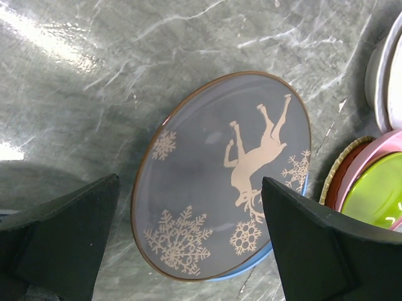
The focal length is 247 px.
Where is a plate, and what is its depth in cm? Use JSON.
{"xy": [220, 176], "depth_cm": 24.0}
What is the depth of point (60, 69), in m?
0.178
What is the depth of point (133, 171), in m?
0.223
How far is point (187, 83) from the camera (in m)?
0.228
